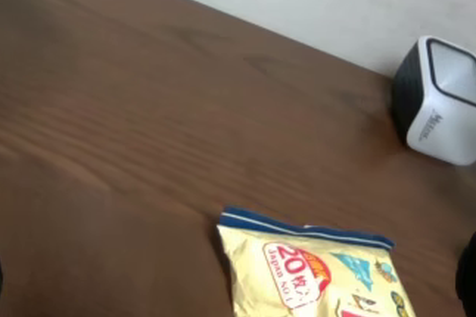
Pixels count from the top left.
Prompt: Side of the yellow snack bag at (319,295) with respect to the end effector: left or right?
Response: Right

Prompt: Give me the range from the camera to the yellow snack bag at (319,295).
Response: Approximately 10.2 inches

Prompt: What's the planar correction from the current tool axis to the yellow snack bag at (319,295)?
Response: 2.1 inches right and 5.6 inches down

